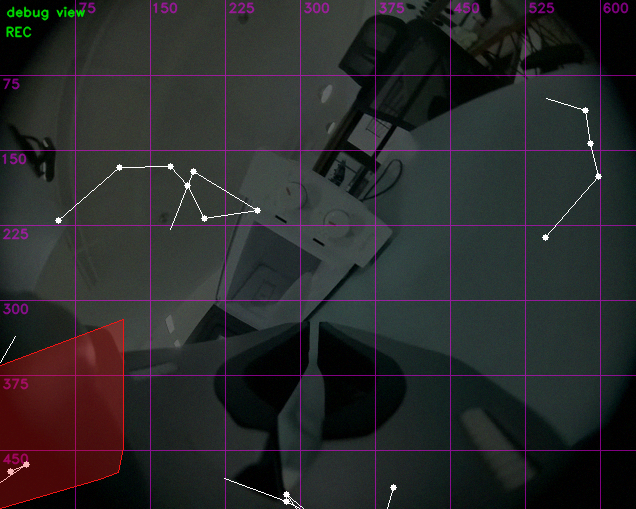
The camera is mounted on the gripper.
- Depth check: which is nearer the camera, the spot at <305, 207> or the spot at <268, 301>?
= spot at <305, 207>
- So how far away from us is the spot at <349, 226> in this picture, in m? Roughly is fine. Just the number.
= 0.2
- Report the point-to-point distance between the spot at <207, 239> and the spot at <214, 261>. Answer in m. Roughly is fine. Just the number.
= 0.6
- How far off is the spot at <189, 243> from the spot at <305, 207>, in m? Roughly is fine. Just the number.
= 3.6
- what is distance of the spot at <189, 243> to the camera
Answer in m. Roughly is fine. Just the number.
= 2.6
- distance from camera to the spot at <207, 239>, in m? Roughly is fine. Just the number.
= 3.0
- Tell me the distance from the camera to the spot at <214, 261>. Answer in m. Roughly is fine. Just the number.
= 2.9
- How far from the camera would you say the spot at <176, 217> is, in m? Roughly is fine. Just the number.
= 2.4
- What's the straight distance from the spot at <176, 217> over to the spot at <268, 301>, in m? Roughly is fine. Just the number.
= 3.4
